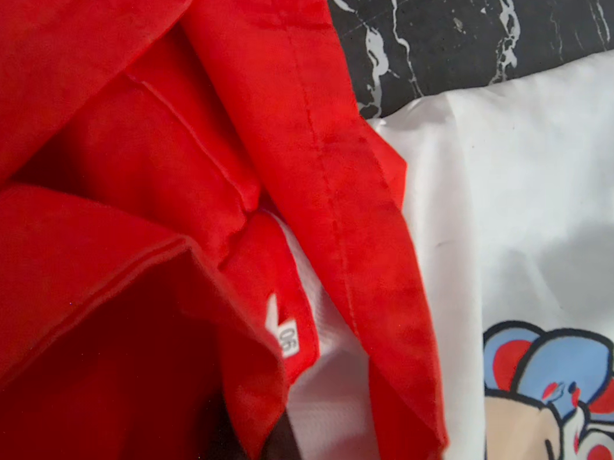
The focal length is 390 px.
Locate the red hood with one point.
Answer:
[9,47]

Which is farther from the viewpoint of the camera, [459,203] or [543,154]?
[543,154]

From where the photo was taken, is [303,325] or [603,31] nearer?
[303,325]

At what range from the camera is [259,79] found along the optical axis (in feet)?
0.376

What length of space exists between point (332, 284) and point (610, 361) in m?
0.171

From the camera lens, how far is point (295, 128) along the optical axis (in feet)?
0.401

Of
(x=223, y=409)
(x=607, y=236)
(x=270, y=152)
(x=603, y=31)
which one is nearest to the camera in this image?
(x=223, y=409)

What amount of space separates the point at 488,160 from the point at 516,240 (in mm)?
41

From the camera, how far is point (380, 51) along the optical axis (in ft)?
0.586

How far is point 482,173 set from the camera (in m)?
0.194

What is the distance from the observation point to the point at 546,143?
226mm

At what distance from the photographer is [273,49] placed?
119 millimetres

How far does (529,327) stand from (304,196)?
0.448ft

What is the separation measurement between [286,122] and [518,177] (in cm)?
14.5

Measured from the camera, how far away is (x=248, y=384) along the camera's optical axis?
0.274 feet

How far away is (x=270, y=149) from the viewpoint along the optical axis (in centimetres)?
11.8

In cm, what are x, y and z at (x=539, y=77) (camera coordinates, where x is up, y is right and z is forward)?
(8.4, 13.2, 23.6)

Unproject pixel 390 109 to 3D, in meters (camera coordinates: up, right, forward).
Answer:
(0.053, 0.037, 0.181)
